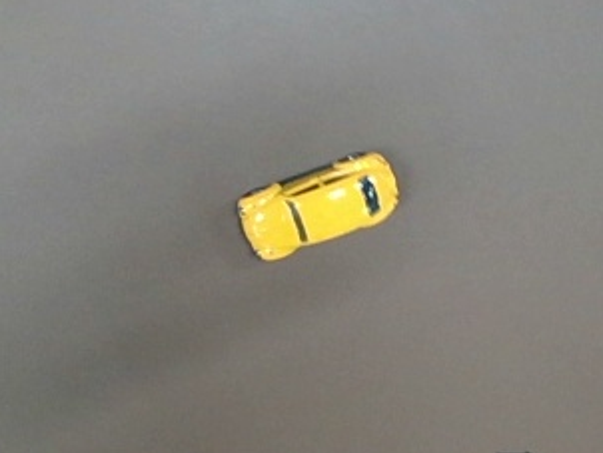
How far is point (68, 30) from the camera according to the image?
1.626 ft

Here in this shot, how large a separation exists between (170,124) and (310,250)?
129 millimetres

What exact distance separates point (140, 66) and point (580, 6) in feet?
0.96

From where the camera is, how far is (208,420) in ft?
1.88

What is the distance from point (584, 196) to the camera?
53.4 cm

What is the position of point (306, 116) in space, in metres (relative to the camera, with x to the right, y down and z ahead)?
(0.003, -0.074, 0.515)

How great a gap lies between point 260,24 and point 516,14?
0.552 ft

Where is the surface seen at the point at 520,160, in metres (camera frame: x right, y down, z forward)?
(0.150, -0.046, 0.526)

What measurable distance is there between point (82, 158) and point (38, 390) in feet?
0.57

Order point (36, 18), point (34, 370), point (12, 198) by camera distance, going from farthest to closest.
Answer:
point (34, 370), point (12, 198), point (36, 18)

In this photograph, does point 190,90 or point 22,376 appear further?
point 22,376

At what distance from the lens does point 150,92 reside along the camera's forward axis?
1.668ft

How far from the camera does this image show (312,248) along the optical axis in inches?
21.30

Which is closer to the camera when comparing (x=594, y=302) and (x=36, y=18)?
(x=36, y=18)

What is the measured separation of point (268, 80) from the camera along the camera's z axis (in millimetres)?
508

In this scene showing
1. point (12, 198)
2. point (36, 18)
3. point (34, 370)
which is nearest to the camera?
point (36, 18)

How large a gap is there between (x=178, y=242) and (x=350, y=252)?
119 mm

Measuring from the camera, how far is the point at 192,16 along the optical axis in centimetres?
49.5

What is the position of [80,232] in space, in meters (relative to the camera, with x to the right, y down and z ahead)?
(-0.151, 0.004, 0.533)

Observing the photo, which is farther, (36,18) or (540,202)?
(540,202)

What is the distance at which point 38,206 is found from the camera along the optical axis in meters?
0.53

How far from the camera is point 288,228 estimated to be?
508 mm

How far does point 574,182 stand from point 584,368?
142mm
